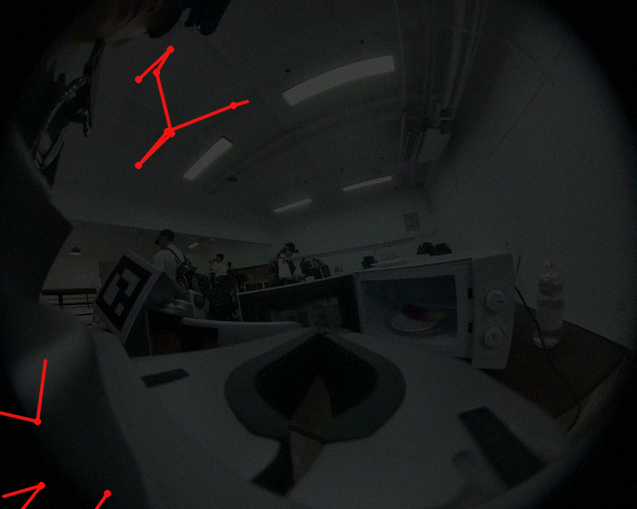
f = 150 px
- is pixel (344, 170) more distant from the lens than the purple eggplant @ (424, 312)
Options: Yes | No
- Yes
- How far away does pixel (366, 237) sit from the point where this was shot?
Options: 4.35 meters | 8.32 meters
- 4.35 meters
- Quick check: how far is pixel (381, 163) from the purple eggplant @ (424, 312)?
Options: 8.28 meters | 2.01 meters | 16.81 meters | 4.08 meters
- 4.08 meters
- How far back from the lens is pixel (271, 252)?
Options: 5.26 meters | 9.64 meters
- 5.26 meters
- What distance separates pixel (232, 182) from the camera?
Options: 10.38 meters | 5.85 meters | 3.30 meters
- 3.30 meters
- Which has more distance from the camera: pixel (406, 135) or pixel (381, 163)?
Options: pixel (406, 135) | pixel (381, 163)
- pixel (381, 163)
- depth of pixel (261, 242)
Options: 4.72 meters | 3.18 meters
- 4.72 meters
